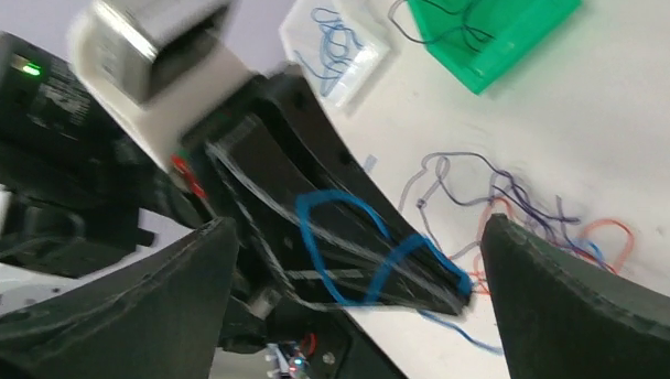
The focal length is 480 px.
farther of the spot at pixel (150, 126) and the spot at pixel (421, 154) ... The spot at pixel (421, 154)
camera-to-spot at pixel (655, 210) distance ... 32.3 cm
range the spot at pixel (150, 126) to the spot at pixel (66, 15) ... 61.7 cm
